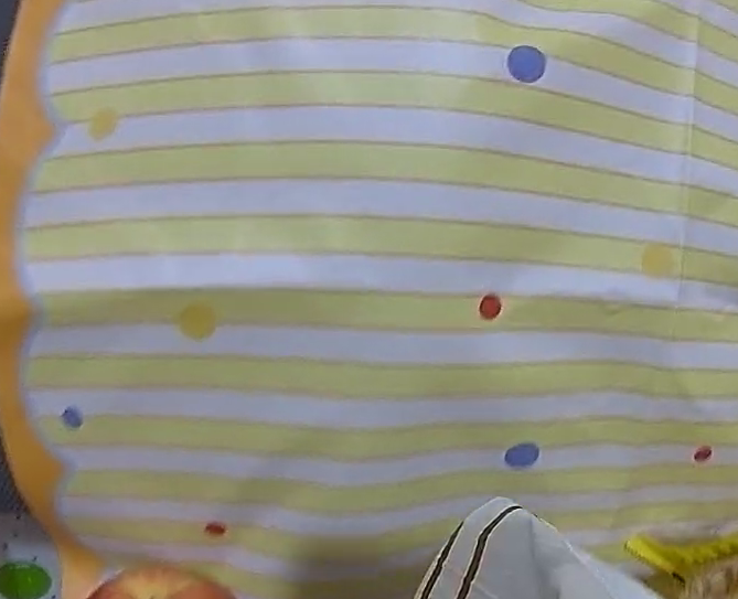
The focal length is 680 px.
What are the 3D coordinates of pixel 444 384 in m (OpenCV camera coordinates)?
(0.029, 0.033, 0.264)

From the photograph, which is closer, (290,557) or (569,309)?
(569,309)

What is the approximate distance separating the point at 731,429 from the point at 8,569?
0.519 metres

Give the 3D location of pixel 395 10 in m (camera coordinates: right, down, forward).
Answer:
(0.003, -0.111, 0.245)

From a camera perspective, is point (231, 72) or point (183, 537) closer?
point (231, 72)

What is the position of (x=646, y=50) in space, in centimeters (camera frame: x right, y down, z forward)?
(10.5, -11.0, 25.5)

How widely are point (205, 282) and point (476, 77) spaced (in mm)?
122

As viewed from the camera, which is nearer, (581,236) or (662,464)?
(581,236)

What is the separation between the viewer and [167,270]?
0.252 meters

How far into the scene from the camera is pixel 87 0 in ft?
0.821

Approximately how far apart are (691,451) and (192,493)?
232 mm

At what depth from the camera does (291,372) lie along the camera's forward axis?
10.23 inches

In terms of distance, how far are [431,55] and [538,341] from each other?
0.120 meters

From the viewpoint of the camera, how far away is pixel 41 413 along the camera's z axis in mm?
267

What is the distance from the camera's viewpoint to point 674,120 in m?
0.259

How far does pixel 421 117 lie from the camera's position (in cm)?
24.5

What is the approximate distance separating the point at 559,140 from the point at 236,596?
24.3cm

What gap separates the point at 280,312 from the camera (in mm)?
254

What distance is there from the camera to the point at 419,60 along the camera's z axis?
24.4 centimetres

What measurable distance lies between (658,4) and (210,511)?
0.288 meters

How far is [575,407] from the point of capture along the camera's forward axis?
27.5 centimetres
